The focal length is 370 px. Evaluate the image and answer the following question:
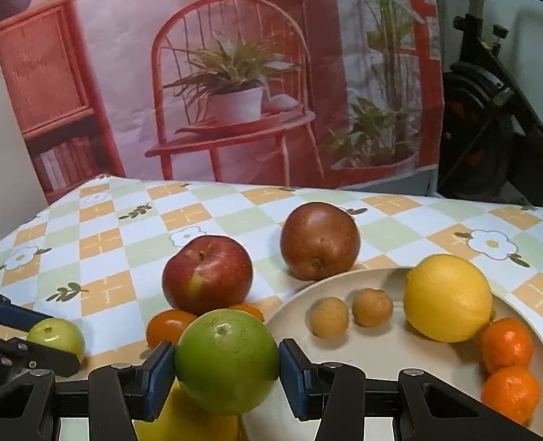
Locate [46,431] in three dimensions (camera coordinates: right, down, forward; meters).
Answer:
(-0.045, 0.042, 0.056)

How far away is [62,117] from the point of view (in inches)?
28.70

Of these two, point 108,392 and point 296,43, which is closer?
point 108,392

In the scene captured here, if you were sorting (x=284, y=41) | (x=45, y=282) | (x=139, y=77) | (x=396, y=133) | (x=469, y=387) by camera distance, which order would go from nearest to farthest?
(x=469, y=387), (x=45, y=282), (x=139, y=77), (x=284, y=41), (x=396, y=133)

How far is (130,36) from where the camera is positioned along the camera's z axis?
0.72 meters

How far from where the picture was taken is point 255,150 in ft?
3.16

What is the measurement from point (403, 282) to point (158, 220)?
305mm

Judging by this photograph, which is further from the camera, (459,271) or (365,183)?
(365,183)

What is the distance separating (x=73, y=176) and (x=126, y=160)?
133 mm

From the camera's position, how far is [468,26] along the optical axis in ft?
3.24

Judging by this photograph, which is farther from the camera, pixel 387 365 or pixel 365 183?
pixel 365 183

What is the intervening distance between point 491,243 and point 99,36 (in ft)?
2.69

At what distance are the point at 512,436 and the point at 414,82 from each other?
118.8cm

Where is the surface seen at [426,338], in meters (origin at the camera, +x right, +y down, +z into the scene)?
(0.108, 0.077, 0.230)

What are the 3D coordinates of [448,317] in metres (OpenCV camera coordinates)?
(0.109, 0.055, 0.203)

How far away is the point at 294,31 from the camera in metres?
0.87

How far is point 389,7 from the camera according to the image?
92.8 cm

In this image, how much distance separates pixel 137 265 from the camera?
0.36m

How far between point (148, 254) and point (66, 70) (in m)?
0.59

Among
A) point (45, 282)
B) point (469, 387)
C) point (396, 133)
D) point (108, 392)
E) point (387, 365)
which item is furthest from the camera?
point (396, 133)

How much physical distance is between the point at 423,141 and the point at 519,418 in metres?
1.15

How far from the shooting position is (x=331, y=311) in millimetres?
235

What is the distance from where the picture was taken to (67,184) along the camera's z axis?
0.79 m
